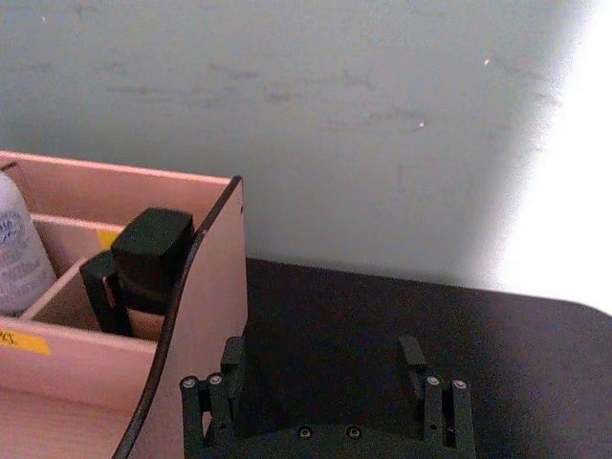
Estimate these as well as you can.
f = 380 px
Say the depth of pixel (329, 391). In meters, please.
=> Around 0.27 m.
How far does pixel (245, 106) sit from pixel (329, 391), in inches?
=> ~9 in
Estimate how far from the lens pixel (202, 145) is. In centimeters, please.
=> It's roughly 35 cm from the lens.
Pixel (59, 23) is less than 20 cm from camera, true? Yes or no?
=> No.
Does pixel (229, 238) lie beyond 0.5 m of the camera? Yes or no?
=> No.
